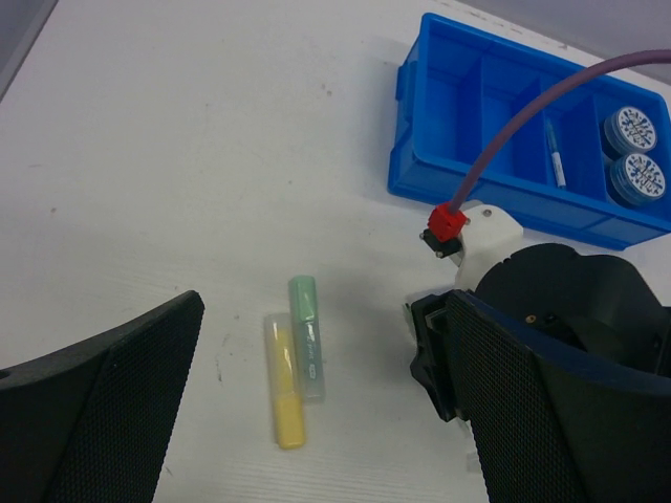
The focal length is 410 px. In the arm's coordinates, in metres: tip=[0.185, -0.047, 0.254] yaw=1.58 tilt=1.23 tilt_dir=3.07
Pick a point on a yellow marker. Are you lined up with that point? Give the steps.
Yellow marker: pixel (283, 386)
Spot straight below the gripper: (265, 379)
Offset right in the picture ≈ 0.016 m
Offset up in the picture ≈ -0.007 m
Picture right, in the arm's axes = (cos(yaw), sin(yaw)) = (cos(1.58), sin(1.58)) = (-0.009, 1.000)
Picture up, in the arm's axes = (-sin(yaw), cos(yaw)) = (-1.000, -0.009)
Move = offset right × picture right + offset up × picture up = 0.016 × (-0.009, 1.000) + (-0.007) × (-1.000, -0.009) = (0.007, 0.016) m
Goal = tip + move = (0.185, -0.047) + (0.007, 0.016) = (0.192, -0.031) m
Length of the move = √(0.007² + 0.016²) = 0.017 m
Lined up (within 0.02 m)? 0.017 < 0.02, so yes
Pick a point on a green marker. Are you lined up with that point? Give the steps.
Green marker: pixel (306, 337)
Spot straight below the gripper: (265, 379)
Offset right in the picture ≈ 0.035 m
Offset up in the picture ≈ 0.037 m
Picture right, in the arm's axes = (cos(yaw), sin(yaw)) = (cos(1.58), sin(1.58)) = (-0.009, 1.000)
Picture up, in the arm's axes = (-sin(yaw), cos(yaw)) = (-1.000, -0.009)
Move = offset right × picture right + offset up × picture up = 0.035 × (-0.009, 1.000) + 0.037 × (-1.000, -0.009) = (-0.037, 0.035) m
Goal = tip + move = (0.185, -0.047) + (-0.037, 0.035) = (0.148, -0.012) m
Length of the move = √((-0.037)² + 0.035²) = 0.051 m
Lined up (within 0.02 m)? 0.051 ≥ 0.02, so no
